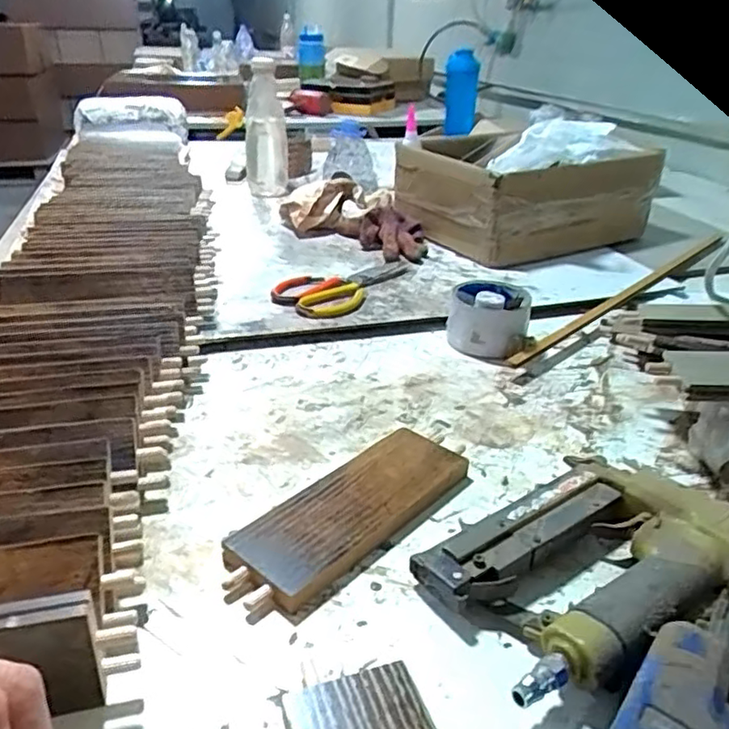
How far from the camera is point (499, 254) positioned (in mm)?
879

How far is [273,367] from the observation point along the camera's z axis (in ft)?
2.116

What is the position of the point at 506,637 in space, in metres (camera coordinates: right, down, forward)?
(0.081, 0.155, 0.367)

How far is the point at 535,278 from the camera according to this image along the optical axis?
852 mm

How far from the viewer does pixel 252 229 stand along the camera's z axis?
1089 millimetres

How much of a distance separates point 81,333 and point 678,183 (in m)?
1.322

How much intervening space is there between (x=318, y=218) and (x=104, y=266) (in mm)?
385

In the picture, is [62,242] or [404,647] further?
[62,242]

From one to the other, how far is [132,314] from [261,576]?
12.87 inches

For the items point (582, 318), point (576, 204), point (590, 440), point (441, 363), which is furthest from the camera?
point (576, 204)

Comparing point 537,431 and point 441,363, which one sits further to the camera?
point 441,363

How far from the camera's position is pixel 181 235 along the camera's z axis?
0.770m

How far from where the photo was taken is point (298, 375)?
24.85 inches

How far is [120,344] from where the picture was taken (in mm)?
553

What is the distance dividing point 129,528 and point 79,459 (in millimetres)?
60

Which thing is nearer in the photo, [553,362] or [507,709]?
[507,709]

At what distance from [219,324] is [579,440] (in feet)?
1.239

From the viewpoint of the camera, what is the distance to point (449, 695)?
0.335 metres

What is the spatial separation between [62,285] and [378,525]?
1.392ft

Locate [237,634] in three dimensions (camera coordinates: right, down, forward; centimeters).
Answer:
(-7.2, 15.3, 36.4)

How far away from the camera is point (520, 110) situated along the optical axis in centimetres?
216.0

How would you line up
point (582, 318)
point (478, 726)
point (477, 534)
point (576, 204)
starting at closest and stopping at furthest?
point (478, 726) < point (477, 534) < point (582, 318) < point (576, 204)

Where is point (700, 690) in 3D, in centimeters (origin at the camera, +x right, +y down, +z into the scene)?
(15.6, 15.1, 29.9)
